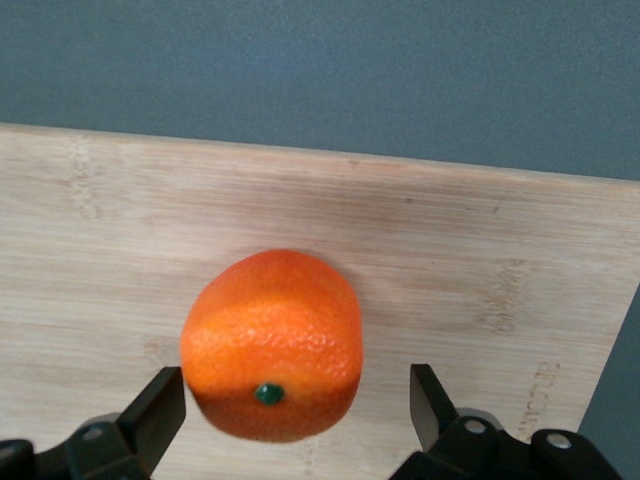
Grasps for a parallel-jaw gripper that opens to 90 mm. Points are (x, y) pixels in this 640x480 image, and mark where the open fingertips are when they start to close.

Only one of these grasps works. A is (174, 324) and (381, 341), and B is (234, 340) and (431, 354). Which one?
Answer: A

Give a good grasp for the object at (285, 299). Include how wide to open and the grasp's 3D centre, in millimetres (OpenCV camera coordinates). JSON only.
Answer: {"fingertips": [[165, 309], [383, 365]], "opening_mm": 87, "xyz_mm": [-18, 36, 150]}

